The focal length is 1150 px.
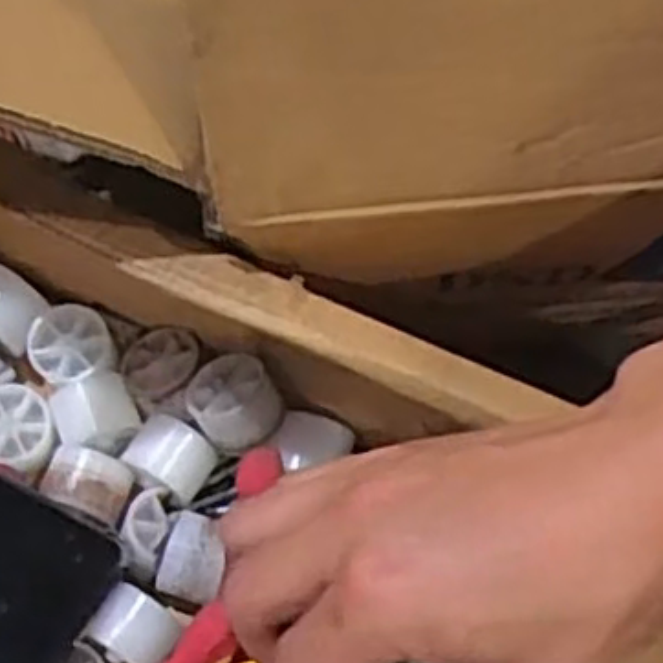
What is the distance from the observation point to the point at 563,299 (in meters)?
0.468

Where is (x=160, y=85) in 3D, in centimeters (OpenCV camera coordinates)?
(-5.8, -8.3, 40.1)

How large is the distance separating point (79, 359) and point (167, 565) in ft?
0.329

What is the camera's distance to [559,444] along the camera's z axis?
300mm

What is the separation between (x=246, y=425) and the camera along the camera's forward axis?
453 millimetres

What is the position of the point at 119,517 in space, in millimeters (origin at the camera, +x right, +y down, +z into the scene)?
(-86, 76, 462)

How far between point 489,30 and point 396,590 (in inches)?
7.02

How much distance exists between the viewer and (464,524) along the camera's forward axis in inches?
11.32

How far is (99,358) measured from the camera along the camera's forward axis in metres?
0.497

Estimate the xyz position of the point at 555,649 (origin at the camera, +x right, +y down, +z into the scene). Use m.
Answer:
(0.056, 0.079, 0.283)

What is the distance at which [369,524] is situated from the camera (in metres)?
0.294

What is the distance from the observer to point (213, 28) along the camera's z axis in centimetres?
35.5

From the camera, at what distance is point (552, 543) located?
28.3 centimetres

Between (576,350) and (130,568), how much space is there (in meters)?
0.216

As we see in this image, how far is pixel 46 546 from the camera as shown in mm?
442

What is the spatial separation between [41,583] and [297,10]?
0.754ft

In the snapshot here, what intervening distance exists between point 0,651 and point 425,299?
21.1 centimetres

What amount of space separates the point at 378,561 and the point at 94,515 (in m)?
0.203
